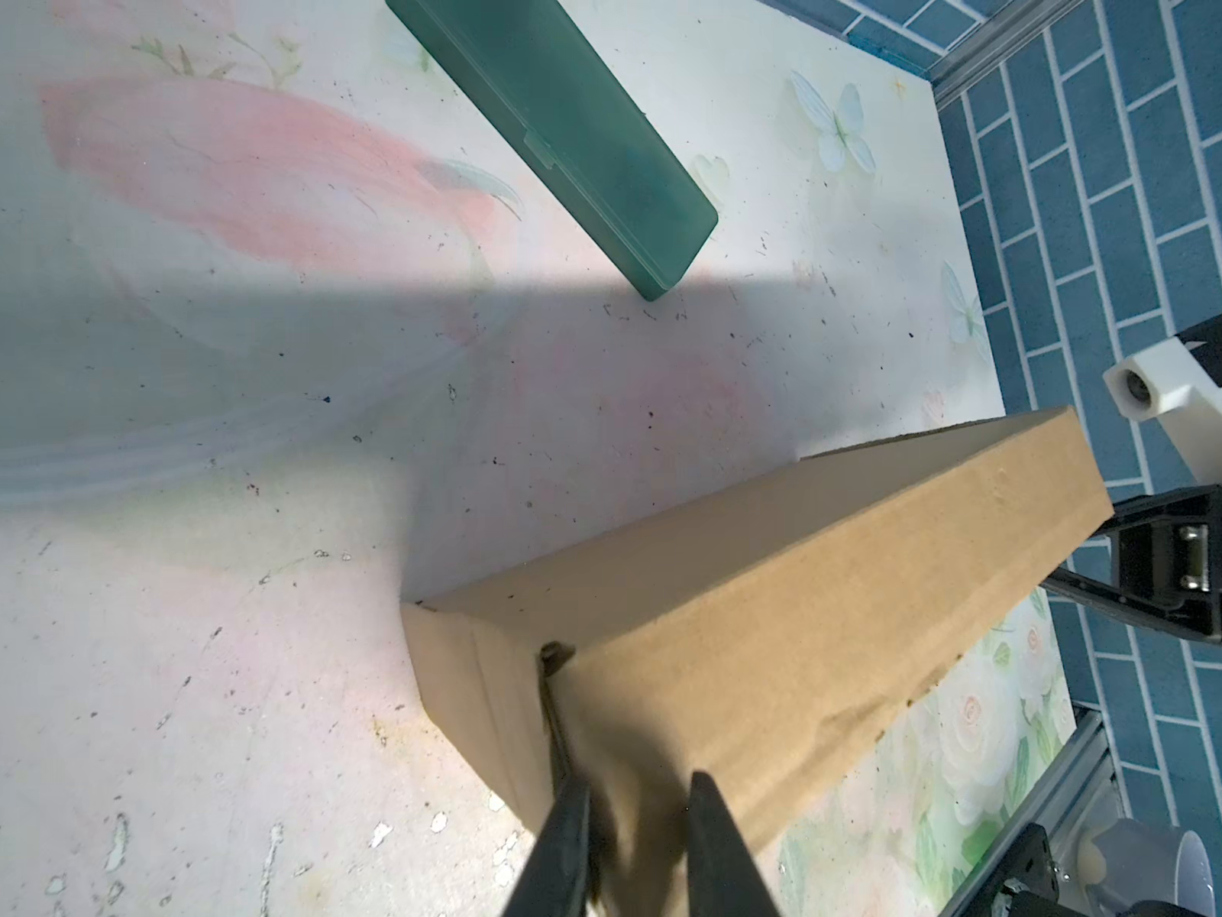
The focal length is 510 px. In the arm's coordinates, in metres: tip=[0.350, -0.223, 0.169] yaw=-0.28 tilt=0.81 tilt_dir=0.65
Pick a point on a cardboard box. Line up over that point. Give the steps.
Cardboard box: pixel (790, 605)
Going straight down, the gripper lands at: (626, 800)
Gap right in the picture ≈ 0.046 m
Gap up in the picture ≈ 0.031 m
Picture right, in the arm's axes = (cos(yaw), sin(yaw)) = (cos(-0.28), sin(-0.28)) = (0.961, -0.276)
Picture up, in the arm's axes = (-sin(yaw), cos(yaw)) = (0.276, 0.961)
Move = gap right × picture right + gap up × picture up = 0.046 × (0.961, -0.276) + 0.031 × (0.276, 0.961) = (0.053, 0.017) m
Goal = tip + move = (0.350, -0.223) + (0.053, 0.017) = (0.403, -0.206) m
Length of the move = √(0.053² + 0.017²) = 0.056 m
Lined up before the move (within 0.02 m)? 0.056 ≥ 0.02, so no
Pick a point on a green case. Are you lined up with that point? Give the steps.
Green case: pixel (577, 135)
Going straight down, the gripper lands at: (626, 800)
Gap right in the picture ≈ 0.057 m (measured parallel to the ground, though from here the point appears left of the landing spot)
Gap up in the picture ≈ 0.266 m
Picture right, in the arm's axes = (cos(yaw), sin(yaw)) = (cos(-0.28), sin(-0.28)) = (0.961, -0.276)
Picture up, in the arm's axes = (-sin(yaw), cos(yaw)) = (0.276, 0.961)
Move = gap right × picture right + gap up × picture up = 0.057 × (0.961, -0.276) + 0.266 × (0.276, 0.961) = (0.128, 0.240) m
Goal = tip + move = (0.350, -0.223) + (0.128, 0.240) = (0.478, 0.017) m
Length of the move = √(0.128² + 0.240²) = 0.272 m
Lined up (within 0.02 m)? 0.272 ≥ 0.02, so no
